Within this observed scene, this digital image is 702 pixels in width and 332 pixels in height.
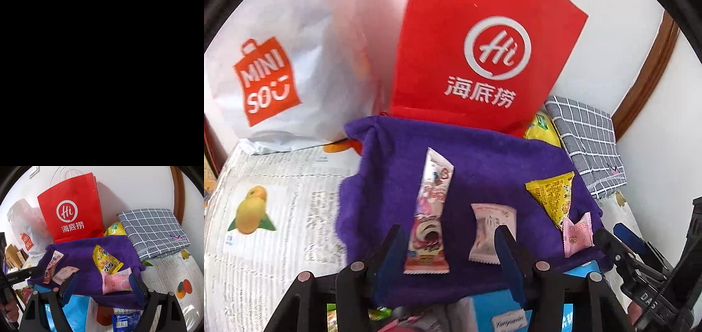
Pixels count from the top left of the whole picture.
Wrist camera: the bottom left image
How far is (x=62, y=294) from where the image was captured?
64 millimetres

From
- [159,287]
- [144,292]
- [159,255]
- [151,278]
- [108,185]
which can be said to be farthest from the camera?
[108,185]

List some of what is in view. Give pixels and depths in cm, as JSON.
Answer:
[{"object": "yellow triangle pack", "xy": [107, 261], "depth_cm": 18.8}]

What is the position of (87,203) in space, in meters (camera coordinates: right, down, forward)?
(-0.050, -0.159, 0.213)

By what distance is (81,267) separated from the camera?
0.756 feet

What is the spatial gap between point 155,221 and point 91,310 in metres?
0.38

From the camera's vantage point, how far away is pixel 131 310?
4.84 inches

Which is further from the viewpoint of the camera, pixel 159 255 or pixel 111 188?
pixel 111 188

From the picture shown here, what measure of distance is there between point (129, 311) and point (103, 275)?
0.10 m

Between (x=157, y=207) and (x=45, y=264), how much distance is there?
1.978 feet

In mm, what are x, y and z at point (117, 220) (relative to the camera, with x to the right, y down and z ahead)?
(70, -161, 357)

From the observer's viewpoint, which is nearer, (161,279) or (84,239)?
(161,279)

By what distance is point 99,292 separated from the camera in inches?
6.47

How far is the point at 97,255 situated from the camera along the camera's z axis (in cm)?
19.1

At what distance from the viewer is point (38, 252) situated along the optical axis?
1.014 ft

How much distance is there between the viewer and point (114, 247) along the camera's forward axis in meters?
0.27

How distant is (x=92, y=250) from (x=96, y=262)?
0.300ft

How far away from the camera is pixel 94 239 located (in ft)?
0.93
